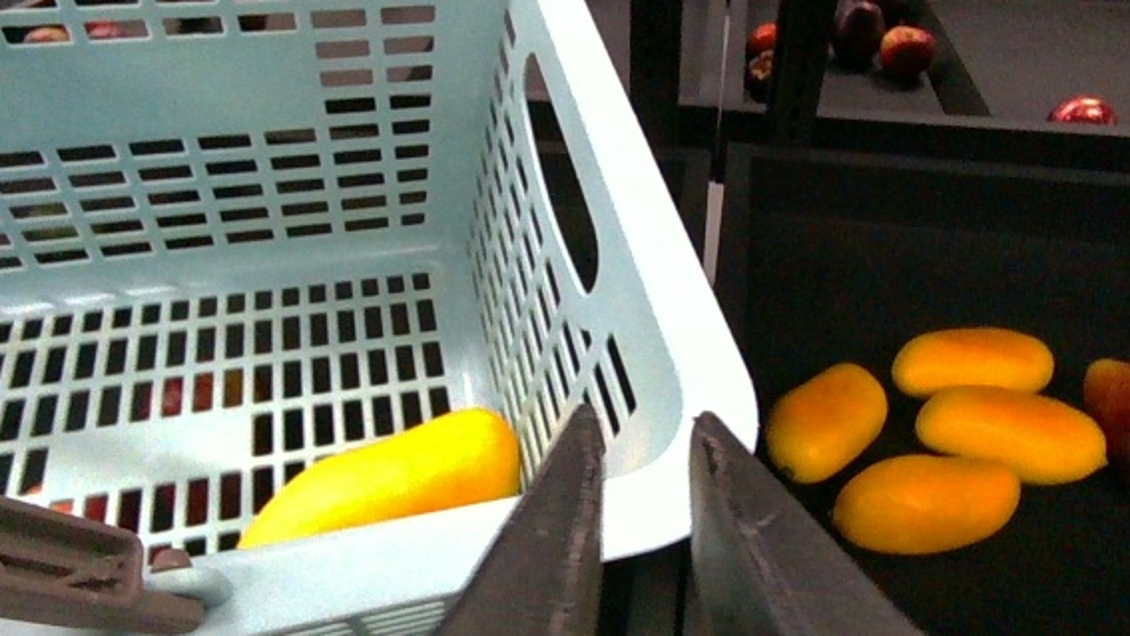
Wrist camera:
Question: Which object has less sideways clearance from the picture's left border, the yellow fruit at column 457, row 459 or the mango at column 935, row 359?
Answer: The yellow fruit.

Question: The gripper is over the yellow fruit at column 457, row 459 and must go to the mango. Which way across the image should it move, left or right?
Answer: Right.

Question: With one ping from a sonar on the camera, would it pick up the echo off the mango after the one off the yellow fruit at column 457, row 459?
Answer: Yes.

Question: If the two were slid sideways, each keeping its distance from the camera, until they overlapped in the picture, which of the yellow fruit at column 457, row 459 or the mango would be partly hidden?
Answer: The mango.

